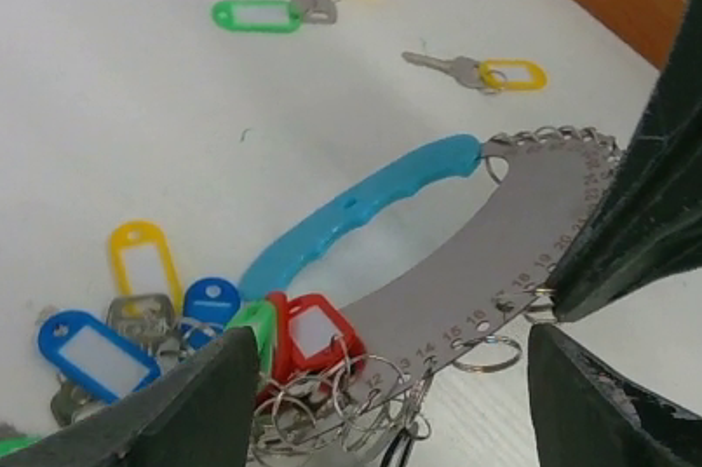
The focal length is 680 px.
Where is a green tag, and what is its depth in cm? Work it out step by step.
Location: (237, 16)
Endpoints: (213, 15), (298, 15)
Span in the image = 298 − 213 = 85 px
True span ≈ 4.6 cm
Distance from the camera = focal length × true span ÷ span in the image = 680 × 4.6 ÷ 85 = 36.8 cm
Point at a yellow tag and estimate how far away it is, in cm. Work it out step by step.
Location: (140, 257)
Endpoints: (116, 278), (171, 261)
Span in the image = √((171 − 116)² + (278 − 261)²) = 58 px
True span ≈ 2.2 cm
Distance from the camera = focal length × true span ÷ span in the image = 680 × 2.2 ÷ 58 = 25.8 cm
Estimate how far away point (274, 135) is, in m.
0.328
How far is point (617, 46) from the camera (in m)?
0.470
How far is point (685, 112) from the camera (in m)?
0.147
